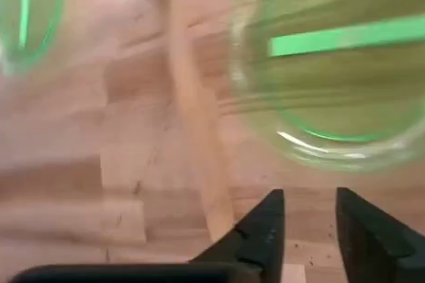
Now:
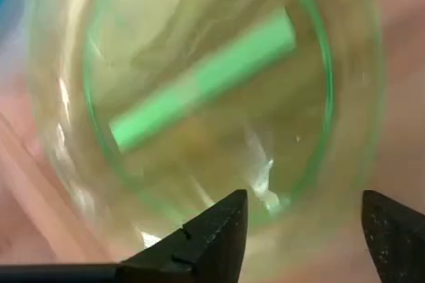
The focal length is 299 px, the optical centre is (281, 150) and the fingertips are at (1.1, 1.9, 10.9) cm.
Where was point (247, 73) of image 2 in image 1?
[397, 42]
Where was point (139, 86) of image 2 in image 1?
[310, 21]
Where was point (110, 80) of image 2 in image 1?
[291, 6]
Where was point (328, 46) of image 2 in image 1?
out of view
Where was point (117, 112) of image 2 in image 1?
[282, 31]
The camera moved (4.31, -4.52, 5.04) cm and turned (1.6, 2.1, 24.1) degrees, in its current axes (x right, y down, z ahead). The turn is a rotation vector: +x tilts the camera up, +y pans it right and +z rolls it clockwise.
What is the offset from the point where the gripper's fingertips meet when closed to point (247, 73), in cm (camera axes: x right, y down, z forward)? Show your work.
Same point in image 1: (397, 42)
Lens distortion: small
Without the rotation = (397, 42) rotated by (-1.6, -2.1, -24.1) degrees = (333, 17)
Parallax in x = 333 − 247 = 86 px
Pixels from centre = 333 − 281 = 52 px
Depth = (focal length × move right − pixels from centre × move ahead) / parallax = (299 × 4.31 − 52 × 5.04) / 86 = (1288.69 − 262.08) / 86 = 1026.61 / 86 = 11.9 cm
Right of the camera = (x − centre x) × depth / focal length = (247 − 281) × 11.9 / 299 = -1.4 cm
Down from the camera = (y − centre y) × depth / focal length = (73 − 150) × 11.9 / 299 = -3.1 cm
From the fingertips = (right, down, depth) − fingertips = (-1.4, -3.1, 11.9) − (1.1, 1.9, 10.9) = (-2.5, -5.0, 1.0) cm
Between the fingers? no
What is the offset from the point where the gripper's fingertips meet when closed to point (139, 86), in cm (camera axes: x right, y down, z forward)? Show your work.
Same point in image 1: (310, 21)
Lens distortion: small
Without the rotation = (310, 21) rotated by (-1.6, -2.1, -24.1) degrees = (246, 32)
Parallax in x = 246 − 139 = 107 px
Pixels from centre = 246 − 281 = -35 px
Depth = (focal length × move right − pixels from centre × move ahead) / parallax = (299 × 4.31 − (-35) × 5.04) / 107 = (1288.69 − (-176.4)) / 107 = 1465.09 / 107 = 13.7 cm
Right of the camera = (x − centre x) × depth / focal length = (139 − 281) × 13.7 / 299 = -6.5 cm
Down from the camera = (y − centre y) × depth / focal length = (86 − 150) × 13.7 / 299 = -2.9 cm
From the fingertips = (right, down, depth) − fingertips = (-6.5, -2.9, 13.7) − (1.1, 1.9, 10.9) = (-7.6, -4.8, 2.8) cm
Between the fingers? no
